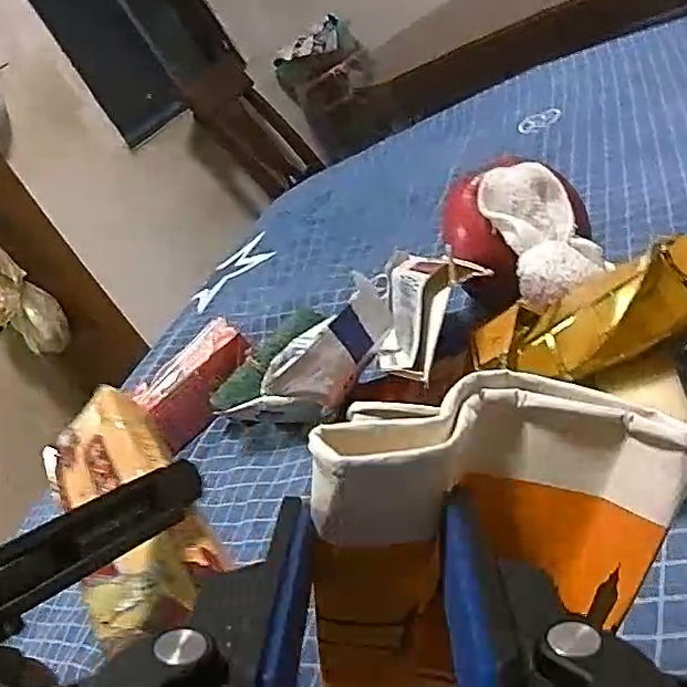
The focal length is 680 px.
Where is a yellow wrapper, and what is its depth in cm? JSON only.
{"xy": [670, 293], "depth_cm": 22.2}
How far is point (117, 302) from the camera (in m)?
1.567
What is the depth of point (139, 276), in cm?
163.8
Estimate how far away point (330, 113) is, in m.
2.167
